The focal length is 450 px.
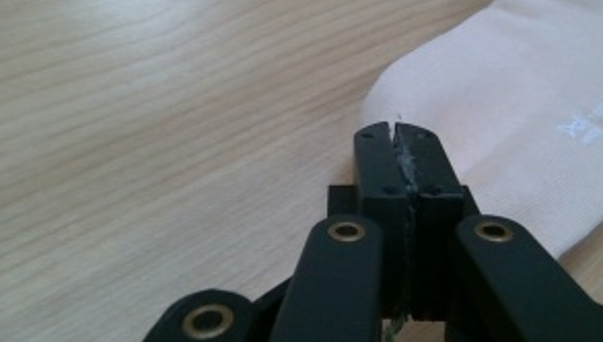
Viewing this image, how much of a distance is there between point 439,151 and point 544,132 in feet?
0.27

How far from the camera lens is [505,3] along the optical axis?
0.19m

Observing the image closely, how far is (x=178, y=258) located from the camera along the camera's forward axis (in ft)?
0.43

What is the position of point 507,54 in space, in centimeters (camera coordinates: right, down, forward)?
(8.3, -4.7, 17.1)

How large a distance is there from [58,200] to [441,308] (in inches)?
4.44

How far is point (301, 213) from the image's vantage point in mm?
143

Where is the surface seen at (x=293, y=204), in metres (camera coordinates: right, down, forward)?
(-0.002, 0.011, 0.145)

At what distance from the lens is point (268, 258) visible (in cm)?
13.5

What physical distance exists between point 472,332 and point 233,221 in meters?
0.09

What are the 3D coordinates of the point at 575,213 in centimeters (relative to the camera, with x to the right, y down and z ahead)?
(9.0, 1.4, 13.8)

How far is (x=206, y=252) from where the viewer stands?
13.4 cm

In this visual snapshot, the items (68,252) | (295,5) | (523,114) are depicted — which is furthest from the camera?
(295,5)

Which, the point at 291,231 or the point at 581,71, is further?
the point at 581,71

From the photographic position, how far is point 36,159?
0.14 m

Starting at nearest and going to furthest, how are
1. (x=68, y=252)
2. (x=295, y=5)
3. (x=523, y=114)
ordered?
(x=68, y=252) → (x=523, y=114) → (x=295, y=5)

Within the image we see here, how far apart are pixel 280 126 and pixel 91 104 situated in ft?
0.21

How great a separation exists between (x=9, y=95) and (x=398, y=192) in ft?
0.45

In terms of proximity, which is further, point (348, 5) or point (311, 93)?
point (348, 5)

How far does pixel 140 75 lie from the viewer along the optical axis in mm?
165

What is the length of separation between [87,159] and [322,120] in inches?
3.03

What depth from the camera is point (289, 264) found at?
0.441 feet

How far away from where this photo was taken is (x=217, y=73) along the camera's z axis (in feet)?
0.56

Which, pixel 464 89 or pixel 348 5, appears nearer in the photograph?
pixel 464 89
